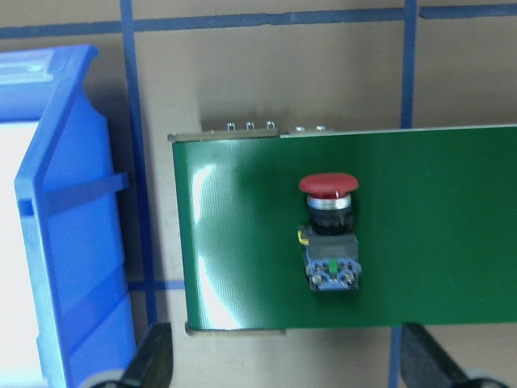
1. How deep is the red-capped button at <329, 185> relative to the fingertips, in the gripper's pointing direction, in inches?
4.3 in
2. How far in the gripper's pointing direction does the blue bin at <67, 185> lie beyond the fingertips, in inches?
3.9 in
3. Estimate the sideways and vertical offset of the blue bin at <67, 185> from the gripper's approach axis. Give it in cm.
Left 14.4 cm, then up 5.3 cm
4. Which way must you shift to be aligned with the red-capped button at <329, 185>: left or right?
Right
